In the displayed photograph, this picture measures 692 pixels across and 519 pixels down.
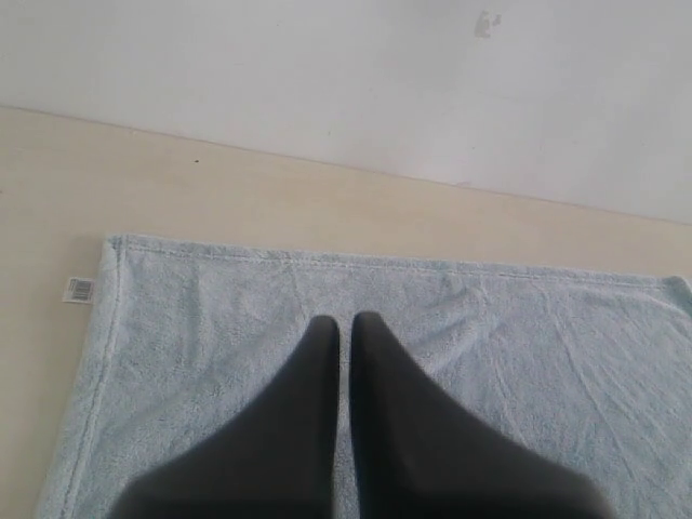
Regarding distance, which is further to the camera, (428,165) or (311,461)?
(428,165)

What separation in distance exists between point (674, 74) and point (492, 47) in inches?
9.67

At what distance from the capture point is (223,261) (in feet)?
1.800

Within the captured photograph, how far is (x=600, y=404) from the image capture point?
0.541 meters

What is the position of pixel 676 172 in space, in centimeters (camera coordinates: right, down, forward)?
(49.6, -9.4, 80.2)

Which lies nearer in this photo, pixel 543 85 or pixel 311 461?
pixel 311 461

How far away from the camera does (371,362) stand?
3.61 inches

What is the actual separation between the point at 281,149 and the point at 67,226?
11.30 inches

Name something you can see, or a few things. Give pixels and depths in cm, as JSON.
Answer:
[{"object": "small white label", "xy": [79, 289], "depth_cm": 48.4}]

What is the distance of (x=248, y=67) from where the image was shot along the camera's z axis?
0.633m

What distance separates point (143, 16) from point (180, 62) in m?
0.060

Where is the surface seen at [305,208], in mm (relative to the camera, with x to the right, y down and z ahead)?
(-47, -34, 654)

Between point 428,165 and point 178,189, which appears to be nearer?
point 178,189

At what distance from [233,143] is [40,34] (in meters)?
0.240

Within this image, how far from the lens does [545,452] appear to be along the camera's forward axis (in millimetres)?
483

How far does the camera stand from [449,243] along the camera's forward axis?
2.215 ft

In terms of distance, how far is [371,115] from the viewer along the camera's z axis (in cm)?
69.4

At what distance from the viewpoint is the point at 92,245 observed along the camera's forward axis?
52.5cm
